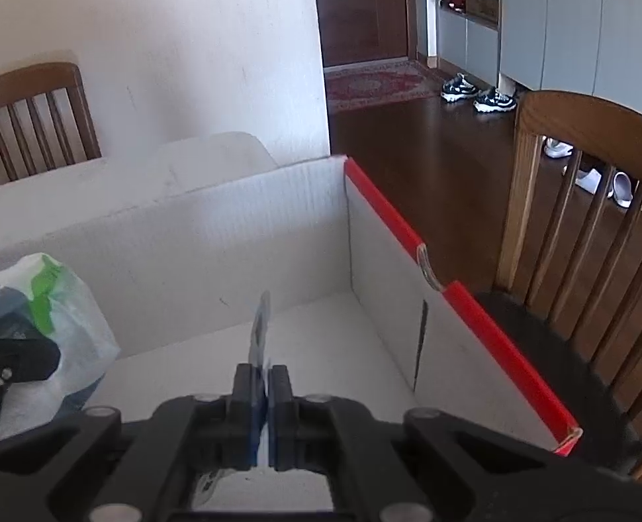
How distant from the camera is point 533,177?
0.672m

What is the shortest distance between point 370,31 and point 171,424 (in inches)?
121.67

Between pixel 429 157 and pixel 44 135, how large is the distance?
1518 mm

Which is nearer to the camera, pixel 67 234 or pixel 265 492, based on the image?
pixel 265 492

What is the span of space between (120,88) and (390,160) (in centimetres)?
123.5

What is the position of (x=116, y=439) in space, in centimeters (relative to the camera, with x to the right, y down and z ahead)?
(-3.7, 3.3, 8.0)

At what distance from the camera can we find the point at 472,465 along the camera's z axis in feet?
0.227

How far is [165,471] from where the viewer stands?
0.215ft

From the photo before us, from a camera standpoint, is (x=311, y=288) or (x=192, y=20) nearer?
(x=311, y=288)

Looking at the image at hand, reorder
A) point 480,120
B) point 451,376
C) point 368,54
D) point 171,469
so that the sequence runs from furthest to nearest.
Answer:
point 368,54 > point 480,120 > point 451,376 > point 171,469

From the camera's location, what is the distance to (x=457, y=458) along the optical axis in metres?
0.072

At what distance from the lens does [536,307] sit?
73.3cm

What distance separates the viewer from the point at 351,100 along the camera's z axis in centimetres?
250.1

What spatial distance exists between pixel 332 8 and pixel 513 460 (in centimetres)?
297.9

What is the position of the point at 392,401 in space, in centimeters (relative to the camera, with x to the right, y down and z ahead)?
(4.3, 8.2, 28.0)

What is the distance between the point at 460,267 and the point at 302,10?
0.905 metres

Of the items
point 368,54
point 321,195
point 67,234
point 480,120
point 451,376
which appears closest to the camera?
point 451,376

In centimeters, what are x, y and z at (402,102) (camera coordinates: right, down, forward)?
(44.4, -83.0, 248.8)

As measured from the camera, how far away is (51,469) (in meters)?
0.061

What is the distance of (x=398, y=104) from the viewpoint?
2.478m

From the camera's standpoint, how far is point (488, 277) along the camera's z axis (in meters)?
1.486

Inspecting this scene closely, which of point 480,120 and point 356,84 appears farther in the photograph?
point 356,84

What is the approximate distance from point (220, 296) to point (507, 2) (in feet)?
7.579
